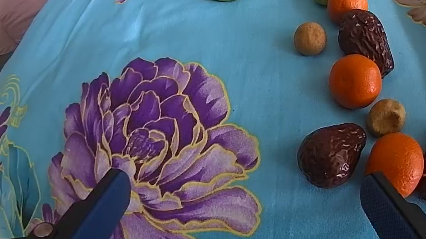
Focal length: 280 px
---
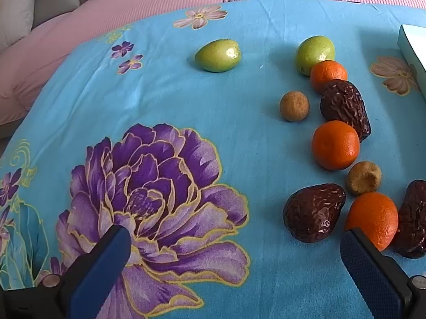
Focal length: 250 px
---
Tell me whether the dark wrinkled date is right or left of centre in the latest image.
Right
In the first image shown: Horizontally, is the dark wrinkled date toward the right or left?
Right
